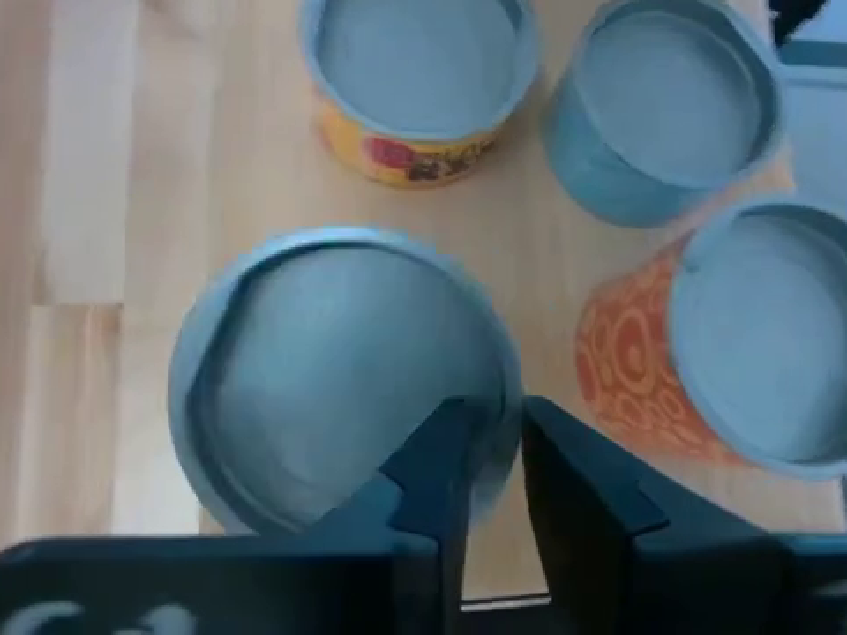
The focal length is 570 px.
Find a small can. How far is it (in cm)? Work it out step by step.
Location: (666, 115)
Edges: (547, 113), (782, 113)
Apparent size = 782 - 547 = 235 px
True size ≈ 6.6 cm
Distance from the camera = focal length · true size / apparent size = 570 · 6.6 / 235 = 16.0 cm
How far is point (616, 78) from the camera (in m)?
0.160
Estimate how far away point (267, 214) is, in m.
0.163
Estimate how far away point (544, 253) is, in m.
0.173
